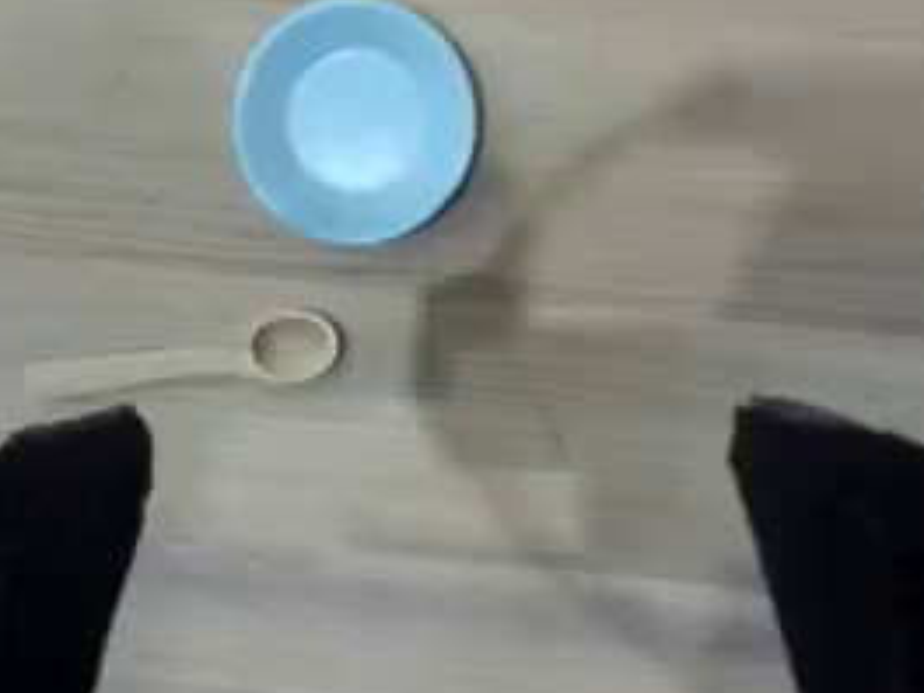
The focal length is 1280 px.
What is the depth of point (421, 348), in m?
0.427
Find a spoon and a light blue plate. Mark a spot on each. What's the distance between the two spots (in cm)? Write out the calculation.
Spoon: pixel (288, 351), depth ≈ 43.2 cm
Light blue plate: pixel (358, 96), depth ≈ 41.5 cm
Gap across the image ≈ 8.7 cm
Depth gap = 43.2 − 41.5 = 1.7 cm
Straight-line distance = √(gap across the image² + depth gap²) = √(8.7² + 1.7²) = 8.9 cm
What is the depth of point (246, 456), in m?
0.439
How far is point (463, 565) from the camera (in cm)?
43.4
